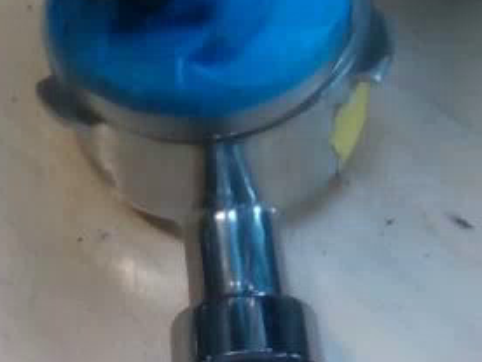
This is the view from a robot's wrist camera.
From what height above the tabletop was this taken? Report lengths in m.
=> 0.193 metres
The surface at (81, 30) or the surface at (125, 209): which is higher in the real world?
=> The surface at (81, 30)
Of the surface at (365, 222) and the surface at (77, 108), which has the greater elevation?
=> The surface at (77, 108)
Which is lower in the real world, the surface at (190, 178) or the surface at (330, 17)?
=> The surface at (190, 178)
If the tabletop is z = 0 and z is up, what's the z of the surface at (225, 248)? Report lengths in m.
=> 0.021 metres
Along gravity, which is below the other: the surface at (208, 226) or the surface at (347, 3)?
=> The surface at (208, 226)
